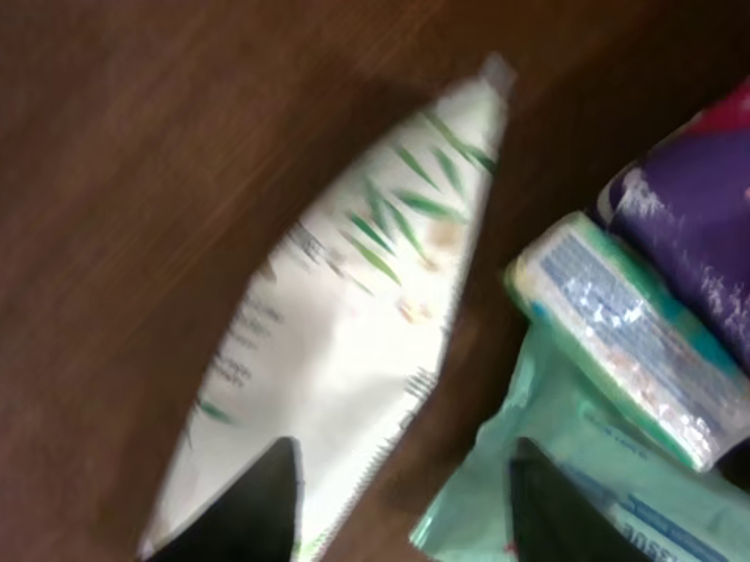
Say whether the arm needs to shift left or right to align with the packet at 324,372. Left
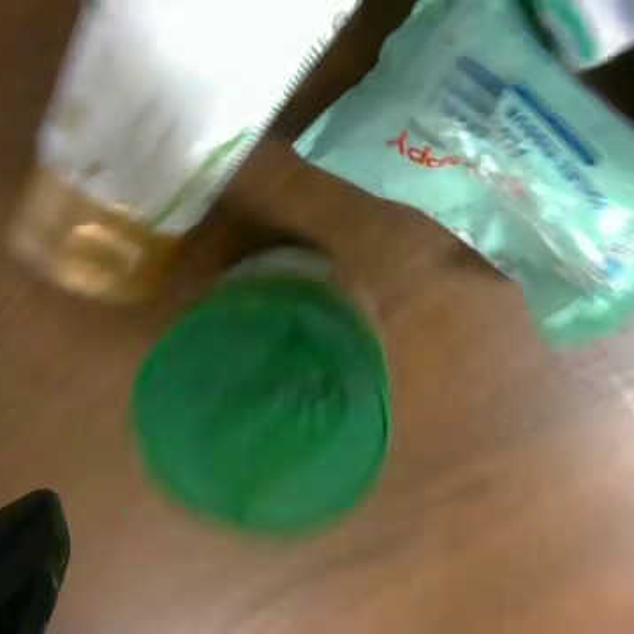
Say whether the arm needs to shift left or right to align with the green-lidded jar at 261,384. Left
